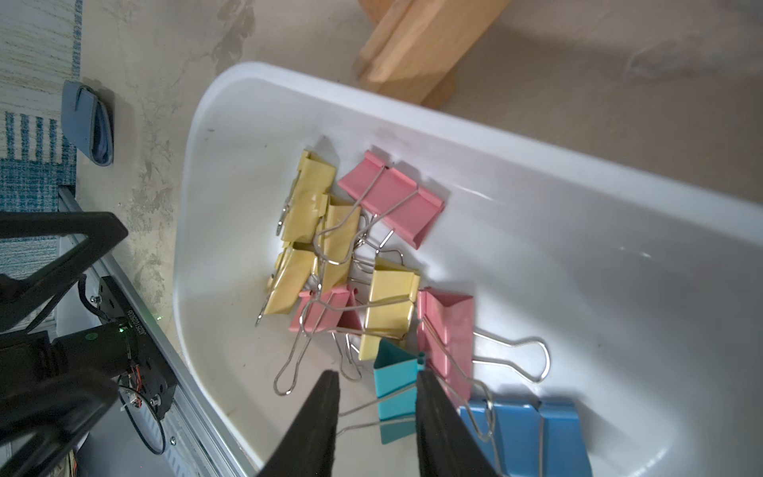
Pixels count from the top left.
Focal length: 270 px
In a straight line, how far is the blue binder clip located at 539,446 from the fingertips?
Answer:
79 mm
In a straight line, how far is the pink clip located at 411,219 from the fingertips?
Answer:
72 mm
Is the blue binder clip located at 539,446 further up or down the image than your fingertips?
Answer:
down
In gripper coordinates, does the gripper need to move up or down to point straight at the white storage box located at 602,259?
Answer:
up
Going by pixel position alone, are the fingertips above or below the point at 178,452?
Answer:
above
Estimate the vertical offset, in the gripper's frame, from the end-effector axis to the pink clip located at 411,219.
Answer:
up by 35 mm
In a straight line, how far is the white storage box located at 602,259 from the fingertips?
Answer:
103 mm
